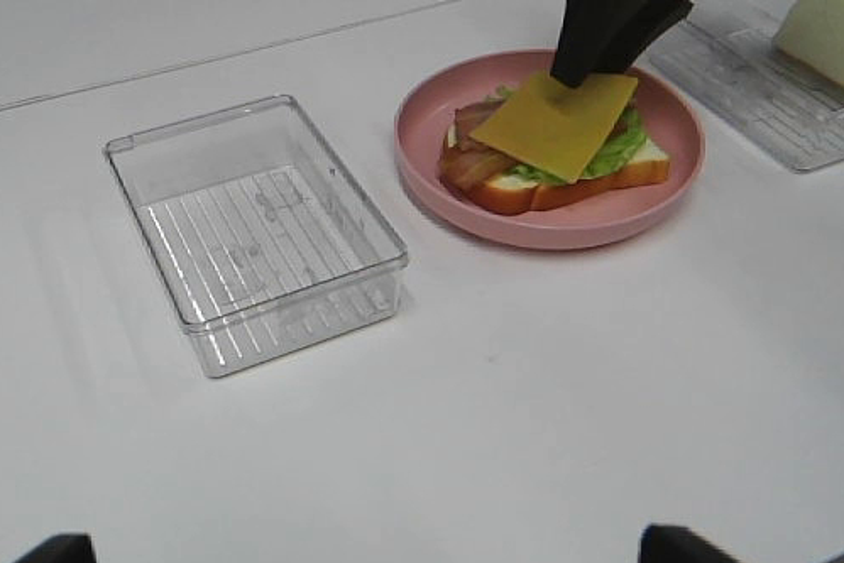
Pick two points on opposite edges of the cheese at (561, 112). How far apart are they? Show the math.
Actual size: about 6.8 cm
Edges: (517, 90), (608, 135)
Size in the image = sqrt((608 - 517)^2 + (135 - 90)^2) = 102 px
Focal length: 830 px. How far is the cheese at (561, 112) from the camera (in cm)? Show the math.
Distance = focal length * actual size / size in the image = 830 * 6.8 / 102 = 55.3 cm
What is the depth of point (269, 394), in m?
0.467
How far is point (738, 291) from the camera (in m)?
0.511
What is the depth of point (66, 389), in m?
0.474
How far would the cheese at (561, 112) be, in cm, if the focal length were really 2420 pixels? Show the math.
Distance = focal length * actual size / size in the image = 2420 * 6.8 / 102 = 161.3 cm
